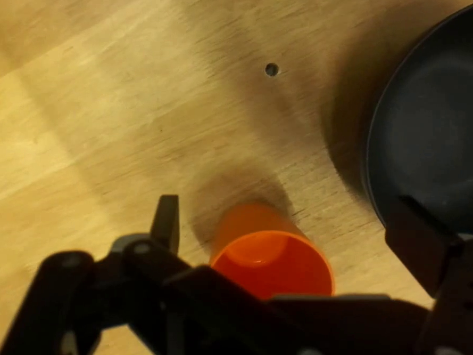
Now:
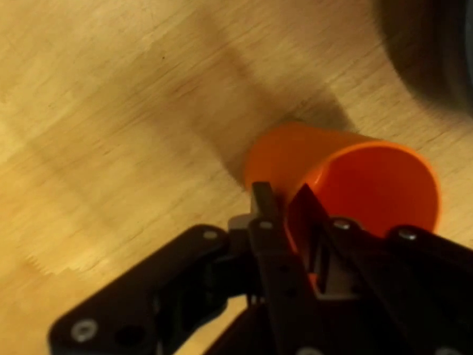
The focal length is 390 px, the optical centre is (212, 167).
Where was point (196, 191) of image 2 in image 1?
hidden
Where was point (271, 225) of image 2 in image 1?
on the gripper
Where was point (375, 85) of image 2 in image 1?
[319, 177]
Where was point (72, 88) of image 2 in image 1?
[88, 141]
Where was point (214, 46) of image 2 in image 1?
[200, 128]
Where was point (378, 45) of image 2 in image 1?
[323, 148]
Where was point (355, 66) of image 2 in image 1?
[304, 160]
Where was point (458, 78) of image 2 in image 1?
[364, 186]
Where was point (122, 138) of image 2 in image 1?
[118, 184]
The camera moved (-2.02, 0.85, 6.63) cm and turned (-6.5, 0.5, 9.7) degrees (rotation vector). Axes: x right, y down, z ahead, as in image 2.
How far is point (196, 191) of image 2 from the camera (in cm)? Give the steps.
In image 1: hidden, so can't triangulate
Depth by eye ≈ 24.8 cm
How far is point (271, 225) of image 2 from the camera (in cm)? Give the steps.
In image 1: it moves with the camera, so can't triangulate
Depth by eye ≈ 12.7 cm
